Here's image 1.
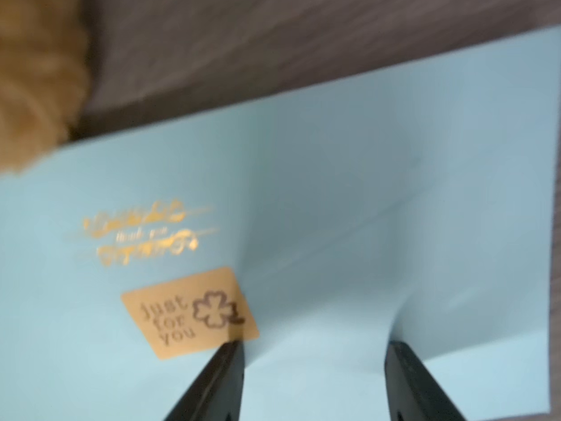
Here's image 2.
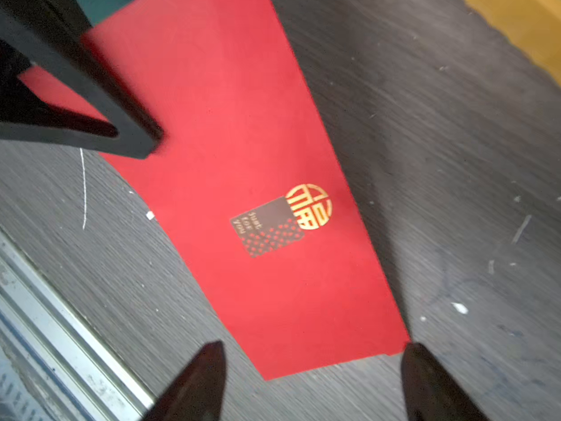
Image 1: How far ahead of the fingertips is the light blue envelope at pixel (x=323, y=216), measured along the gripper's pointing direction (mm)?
8

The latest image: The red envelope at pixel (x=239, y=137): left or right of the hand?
left

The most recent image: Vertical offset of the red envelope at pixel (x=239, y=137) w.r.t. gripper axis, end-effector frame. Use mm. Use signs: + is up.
42

